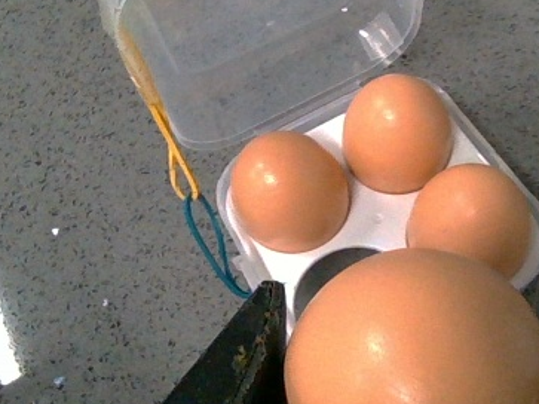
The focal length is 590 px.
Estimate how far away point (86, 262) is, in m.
0.253
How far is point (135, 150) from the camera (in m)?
0.282
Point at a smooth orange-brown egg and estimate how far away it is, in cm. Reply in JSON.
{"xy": [290, 184], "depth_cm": 20.1}
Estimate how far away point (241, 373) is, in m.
0.074
